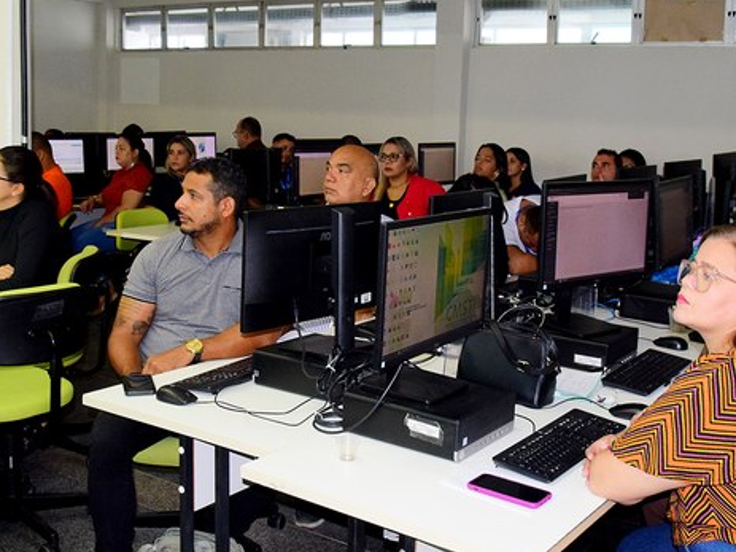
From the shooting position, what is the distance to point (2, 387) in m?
3.28

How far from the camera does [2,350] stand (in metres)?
3.08

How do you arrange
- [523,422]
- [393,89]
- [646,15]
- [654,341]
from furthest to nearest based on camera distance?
[393,89] > [646,15] > [654,341] > [523,422]

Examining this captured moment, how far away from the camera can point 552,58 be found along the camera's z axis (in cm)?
784

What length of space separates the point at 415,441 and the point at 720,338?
2.37 ft

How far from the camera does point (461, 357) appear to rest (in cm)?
254

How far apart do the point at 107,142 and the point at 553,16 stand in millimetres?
4240

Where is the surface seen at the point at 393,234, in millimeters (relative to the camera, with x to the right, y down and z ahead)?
(59, -97, 2124)

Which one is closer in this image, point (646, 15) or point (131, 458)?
point (131, 458)

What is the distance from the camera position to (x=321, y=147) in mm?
7351

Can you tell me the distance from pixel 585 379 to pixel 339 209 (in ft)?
3.30

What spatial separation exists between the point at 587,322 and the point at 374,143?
215 inches

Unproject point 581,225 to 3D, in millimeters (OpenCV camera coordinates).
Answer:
(722, -173, 3084)

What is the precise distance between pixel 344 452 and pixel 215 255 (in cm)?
116

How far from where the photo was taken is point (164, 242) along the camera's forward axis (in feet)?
10.0

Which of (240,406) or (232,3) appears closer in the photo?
(240,406)

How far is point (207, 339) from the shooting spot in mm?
2975

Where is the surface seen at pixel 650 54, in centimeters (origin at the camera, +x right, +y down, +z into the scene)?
(230, -180, 734)

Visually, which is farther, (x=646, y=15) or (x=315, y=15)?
(x=315, y=15)

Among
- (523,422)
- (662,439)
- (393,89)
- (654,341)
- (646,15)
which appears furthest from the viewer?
(393,89)

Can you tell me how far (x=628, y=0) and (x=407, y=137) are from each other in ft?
7.71

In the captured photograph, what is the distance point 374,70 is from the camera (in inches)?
349

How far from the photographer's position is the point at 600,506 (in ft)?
6.29
